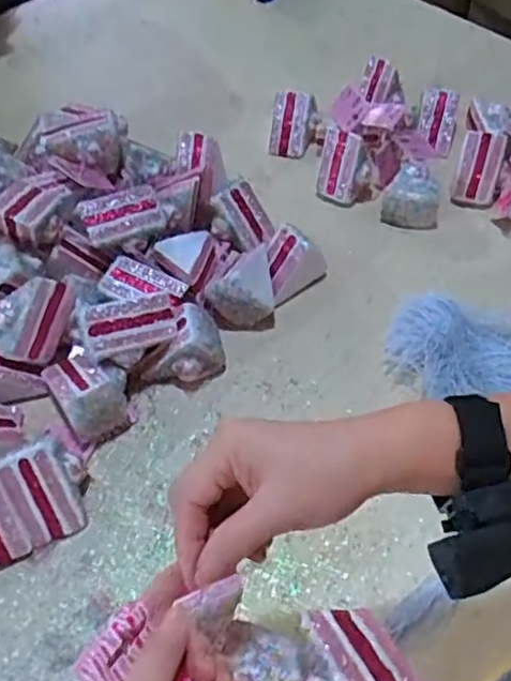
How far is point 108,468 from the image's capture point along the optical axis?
63.2 cm

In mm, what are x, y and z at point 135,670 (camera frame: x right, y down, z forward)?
(-56, 154, 308)

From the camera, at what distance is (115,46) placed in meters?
1.049

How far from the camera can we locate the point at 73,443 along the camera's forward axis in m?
0.645

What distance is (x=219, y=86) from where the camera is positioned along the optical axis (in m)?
1.003

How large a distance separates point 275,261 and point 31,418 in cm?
30.4

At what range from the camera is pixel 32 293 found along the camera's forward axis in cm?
63.9

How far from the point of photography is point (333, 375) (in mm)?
683

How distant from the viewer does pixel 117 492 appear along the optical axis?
618 millimetres

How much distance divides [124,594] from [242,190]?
455 mm

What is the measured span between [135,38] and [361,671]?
1.014 meters

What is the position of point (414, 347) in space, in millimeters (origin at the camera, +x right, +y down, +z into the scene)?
(164, 7, 655)

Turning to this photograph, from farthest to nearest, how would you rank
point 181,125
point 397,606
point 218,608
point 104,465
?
point 181,125 > point 104,465 > point 397,606 > point 218,608

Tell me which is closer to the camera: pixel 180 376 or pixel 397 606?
pixel 397 606

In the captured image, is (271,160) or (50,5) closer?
(271,160)

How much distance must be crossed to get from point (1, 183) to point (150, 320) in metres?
0.231

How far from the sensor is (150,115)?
1.009 meters

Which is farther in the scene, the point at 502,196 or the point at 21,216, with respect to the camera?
the point at 502,196

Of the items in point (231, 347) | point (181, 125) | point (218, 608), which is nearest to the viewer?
point (218, 608)

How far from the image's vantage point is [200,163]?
773mm

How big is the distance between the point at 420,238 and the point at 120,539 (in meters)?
0.494

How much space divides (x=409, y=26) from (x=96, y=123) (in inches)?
24.67

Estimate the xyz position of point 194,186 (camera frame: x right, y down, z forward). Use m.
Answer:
(-0.069, -0.176, 0.734)
